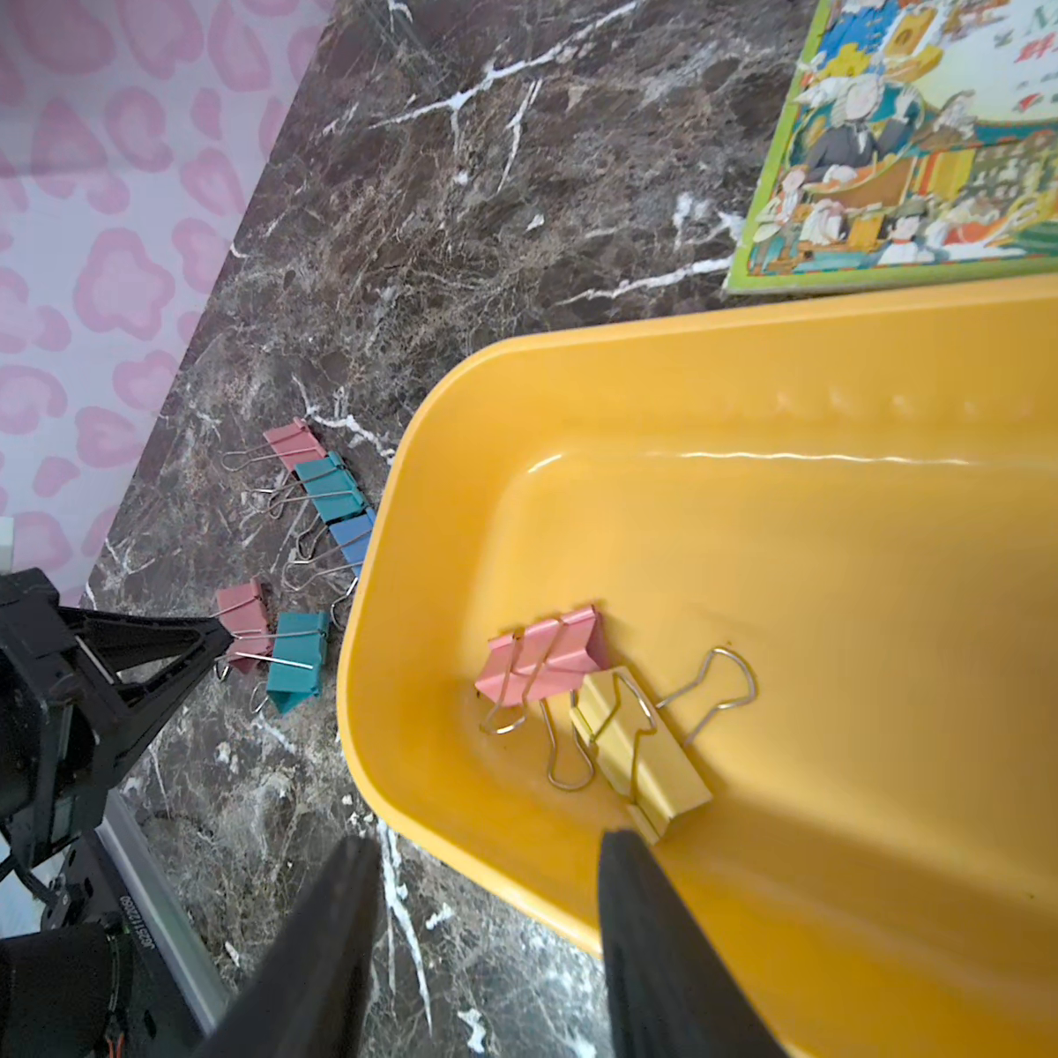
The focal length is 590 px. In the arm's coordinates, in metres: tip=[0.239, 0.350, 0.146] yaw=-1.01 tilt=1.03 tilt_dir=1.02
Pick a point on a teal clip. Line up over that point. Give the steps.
Teal clip: pixel (300, 637)
Spot straight below the gripper: (715, 842)
Gap right in the picture: about -0.211 m
Gap up in the picture: about 0.090 m
Picture right, in the arm's axes = (cos(yaw), sin(yaw)) = (cos(-1.01), sin(-1.01)) = (0.532, -0.847)
Picture up, in the arm's axes = (-sin(yaw), cos(yaw)) = (0.847, 0.532)
Move = gap right * picture right + gap up * picture up = -0.211 * (0.532, -0.847) + 0.090 * (0.847, 0.532) = (-0.036, 0.227) m
New position = tip + move = (0.239, 0.350) + (-0.036, 0.227) = (0.203, 0.577) m
Length of the move = sqrt((-0.036)^2 + 0.227^2) = 0.230 m
Lined up before moving (within 0.02 m)? 0.230 >= 0.02, so no
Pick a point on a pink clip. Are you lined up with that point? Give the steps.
Pink clip: pixel (241, 611)
Spot straight below the gripper: (715, 842)
Gap right in the picture: about -0.269 m
Gap up in the picture: about 0.113 m
Picture right, in the arm's axes = (cos(yaw), sin(yaw)) = (cos(-1.01), sin(-1.01)) = (0.532, -0.847)
Picture up, in the arm's axes = (-sin(yaw), cos(yaw)) = (0.847, 0.532)
Move = gap right * picture right + gap up * picture up = -0.269 * (0.532, -0.847) + 0.113 * (0.847, 0.532) = (-0.047, 0.288) m
New position = tip + move = (0.239, 0.350) + (-0.047, 0.288) = (0.192, 0.638) m
Length of the move = sqrt((-0.047)^2 + 0.288^2) = 0.292 m
Lined up (within 0.02 m)? 0.292 >= 0.02, so no
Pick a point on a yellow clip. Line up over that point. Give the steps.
Yellow clip: pixel (640, 758)
Spot straight below the gripper: (715, 842)
Gap right in the picture: about -0.016 m
Gap up in the picture: about 0.023 m
Picture right, in the arm's axes = (cos(yaw), sin(yaw)) = (cos(-1.01), sin(-1.01)) = (0.532, -0.847)
Picture up, in the arm's axes = (-sin(yaw), cos(yaw)) = (0.847, 0.532)
Move = gap right * picture right + gap up * picture up = -0.016 * (0.532, -0.847) + 0.023 * (0.847, 0.532) = (0.011, 0.026) m
New position = tip + move = (0.239, 0.350) + (0.011, 0.026) = (0.250, 0.376) m
Length of the move = sqrt(0.011^2 + 0.026^2) = 0.028 m
Lined up before moving (within 0.02 m)? 0.028 >= 0.02, so no
